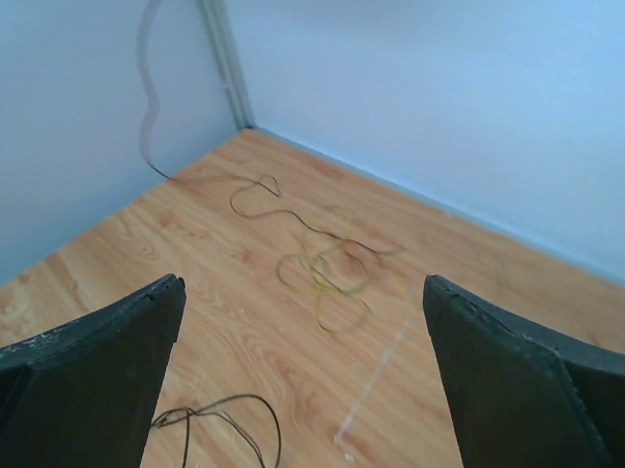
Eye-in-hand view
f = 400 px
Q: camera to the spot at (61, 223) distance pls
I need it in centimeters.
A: approximately 69.4 cm
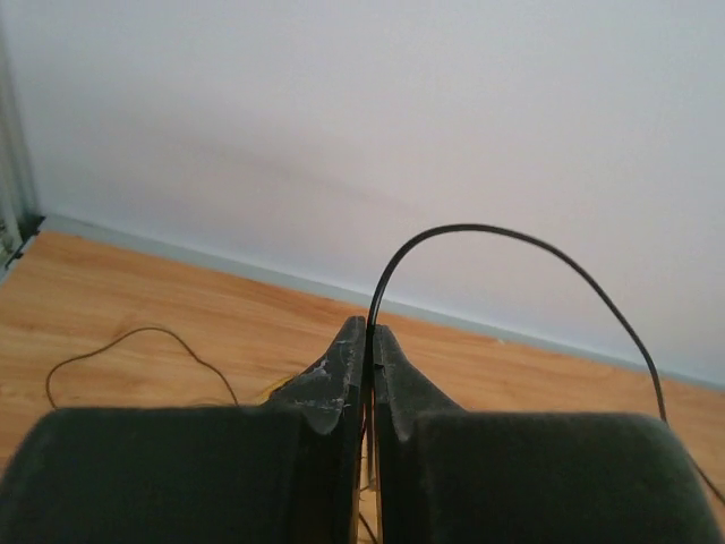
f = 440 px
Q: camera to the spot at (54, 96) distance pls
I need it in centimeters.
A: approximately 34.2 cm
